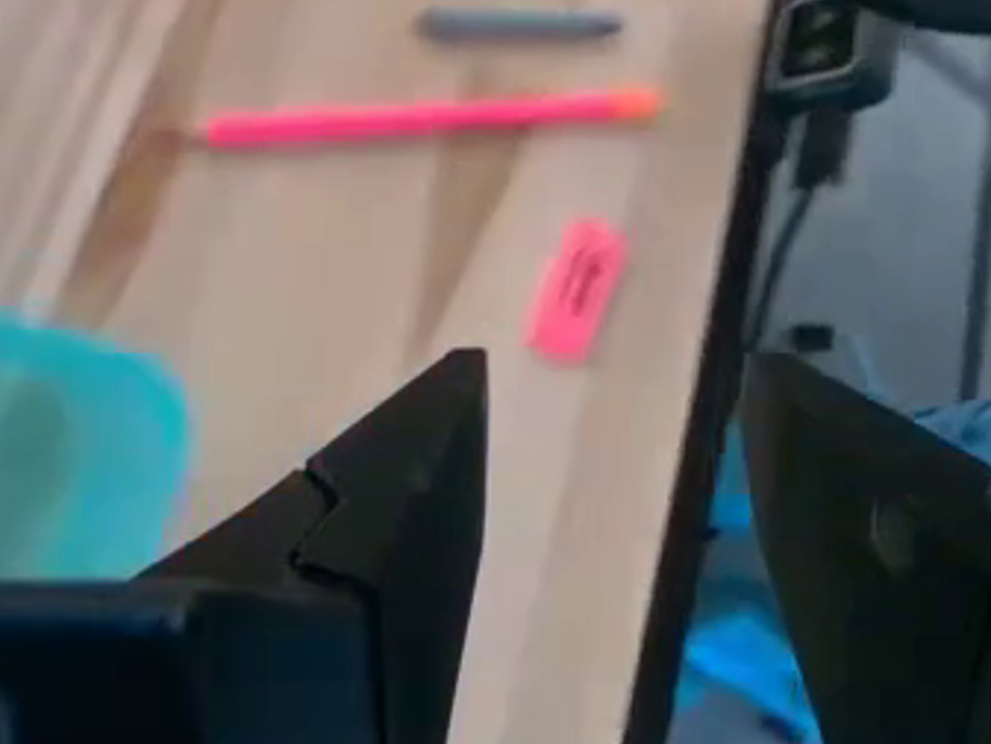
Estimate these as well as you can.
Prompt: Seen from the camera, would moving rightward make the gripper's sideways miss of the grey crayon worse?
Response: yes

Prompt: If a tag for the gripper must sit beside it facing the grey crayon, should it go on the gripper's left or right side?
Response: left

